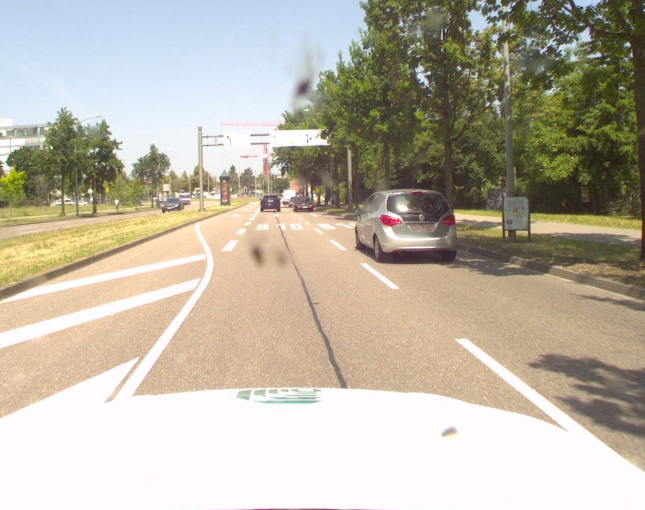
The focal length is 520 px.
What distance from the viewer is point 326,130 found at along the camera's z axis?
3804cm

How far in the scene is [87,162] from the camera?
155 feet

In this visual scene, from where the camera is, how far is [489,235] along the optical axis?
1702cm

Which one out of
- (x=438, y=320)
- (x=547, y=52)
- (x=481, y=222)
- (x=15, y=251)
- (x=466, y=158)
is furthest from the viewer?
(x=466, y=158)

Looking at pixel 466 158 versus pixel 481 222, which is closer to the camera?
pixel 481 222

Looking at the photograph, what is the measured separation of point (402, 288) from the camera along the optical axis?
8634 millimetres

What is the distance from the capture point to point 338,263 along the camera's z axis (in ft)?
38.0

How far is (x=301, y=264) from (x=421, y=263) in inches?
101

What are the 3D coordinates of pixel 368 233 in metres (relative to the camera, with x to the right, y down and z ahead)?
(1.02, -0.52, 12.53)

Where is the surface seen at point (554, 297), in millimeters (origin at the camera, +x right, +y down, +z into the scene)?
(3216, 550, 7915)

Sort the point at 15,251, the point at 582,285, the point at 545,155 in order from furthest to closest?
the point at 545,155
the point at 15,251
the point at 582,285

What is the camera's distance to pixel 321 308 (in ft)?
23.4

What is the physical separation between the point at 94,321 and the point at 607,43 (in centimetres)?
933

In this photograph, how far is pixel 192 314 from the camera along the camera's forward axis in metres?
6.77

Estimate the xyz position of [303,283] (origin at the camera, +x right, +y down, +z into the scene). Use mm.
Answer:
(-377, 463, 9036)

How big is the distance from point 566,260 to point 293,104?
61.4 metres

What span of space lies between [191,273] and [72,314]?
142 inches

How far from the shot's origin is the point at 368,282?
9.16m

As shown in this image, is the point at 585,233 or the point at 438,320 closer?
the point at 438,320

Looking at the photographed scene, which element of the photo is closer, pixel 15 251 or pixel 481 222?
pixel 15 251

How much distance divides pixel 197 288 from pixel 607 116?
92.2 ft

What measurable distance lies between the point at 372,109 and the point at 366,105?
1.66ft

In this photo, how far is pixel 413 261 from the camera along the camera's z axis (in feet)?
38.6
